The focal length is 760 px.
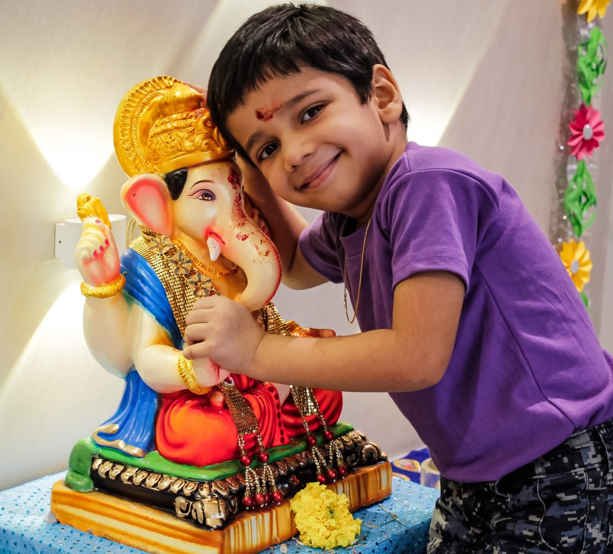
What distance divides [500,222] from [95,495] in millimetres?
603

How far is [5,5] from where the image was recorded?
1051mm

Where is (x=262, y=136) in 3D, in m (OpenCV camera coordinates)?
(-0.05, -0.17, 0.90)

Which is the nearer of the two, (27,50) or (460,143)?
(27,50)

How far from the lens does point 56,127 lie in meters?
1.14

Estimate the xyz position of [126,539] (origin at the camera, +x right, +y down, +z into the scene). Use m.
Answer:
(-0.22, 0.32, 0.93)

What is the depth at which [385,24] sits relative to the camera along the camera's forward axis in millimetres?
1645

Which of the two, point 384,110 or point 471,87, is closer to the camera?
point 384,110

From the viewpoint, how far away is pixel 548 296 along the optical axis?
92cm

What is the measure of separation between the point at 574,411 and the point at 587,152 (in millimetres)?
1632

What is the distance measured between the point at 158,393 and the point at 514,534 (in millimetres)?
464

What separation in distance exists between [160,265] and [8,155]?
1.01ft

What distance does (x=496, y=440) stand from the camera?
0.91 m

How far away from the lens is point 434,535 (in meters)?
1.00

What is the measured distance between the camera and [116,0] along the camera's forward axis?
3.84 feet

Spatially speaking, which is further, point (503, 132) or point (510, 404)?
point (503, 132)

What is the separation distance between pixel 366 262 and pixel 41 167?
51cm

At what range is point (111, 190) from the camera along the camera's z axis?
47.8 inches

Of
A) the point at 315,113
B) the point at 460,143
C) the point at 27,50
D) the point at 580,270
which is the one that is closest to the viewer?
the point at 315,113

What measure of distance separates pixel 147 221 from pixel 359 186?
27cm

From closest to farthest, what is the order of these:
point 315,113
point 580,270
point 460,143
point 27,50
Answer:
point 315,113
point 27,50
point 460,143
point 580,270

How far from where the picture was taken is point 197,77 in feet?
4.25

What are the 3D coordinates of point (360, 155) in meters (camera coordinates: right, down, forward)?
(0.06, -0.14, 0.90)
